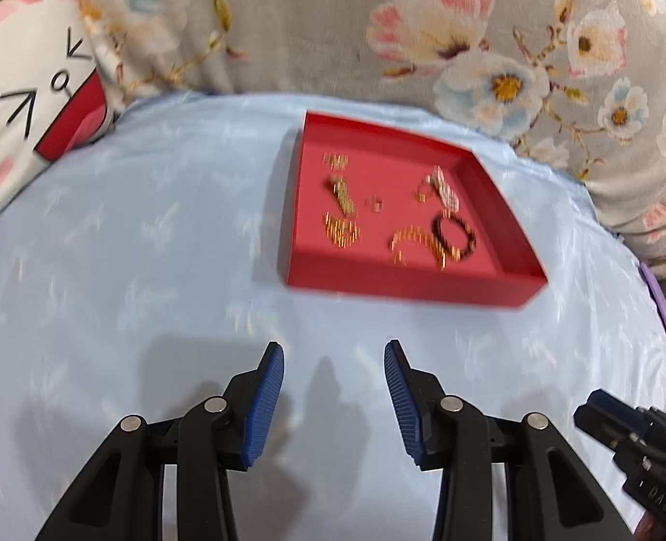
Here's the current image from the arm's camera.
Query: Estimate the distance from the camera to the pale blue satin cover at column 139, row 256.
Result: Maybe 0.208 m.
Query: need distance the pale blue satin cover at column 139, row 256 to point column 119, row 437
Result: My estimate is 0.192 m.
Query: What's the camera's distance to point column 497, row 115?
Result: The depth is 0.441 m.
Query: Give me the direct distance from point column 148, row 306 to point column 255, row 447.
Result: Around 0.162 m, point to point.
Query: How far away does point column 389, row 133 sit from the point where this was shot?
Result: Depth: 0.360 m.
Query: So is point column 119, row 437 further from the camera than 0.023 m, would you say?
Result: Yes
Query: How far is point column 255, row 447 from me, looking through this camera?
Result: Point column 255, row 447 sits about 0.069 m away.
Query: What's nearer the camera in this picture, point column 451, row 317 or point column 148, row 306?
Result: It looks like point column 148, row 306 is nearer.
